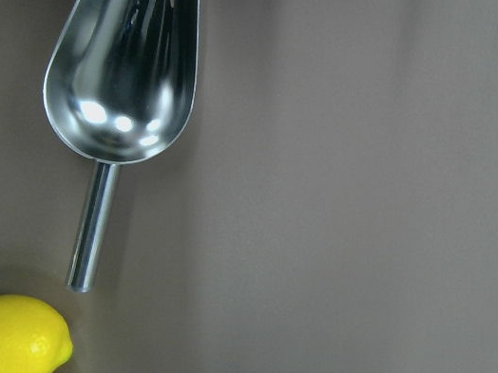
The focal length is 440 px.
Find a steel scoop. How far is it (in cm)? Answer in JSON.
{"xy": [122, 76], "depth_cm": 30.7}
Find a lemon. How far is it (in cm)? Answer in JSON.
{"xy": [34, 344], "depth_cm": 32.5}
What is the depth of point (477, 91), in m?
0.35
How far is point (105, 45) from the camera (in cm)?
30.2
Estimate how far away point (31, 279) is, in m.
0.36
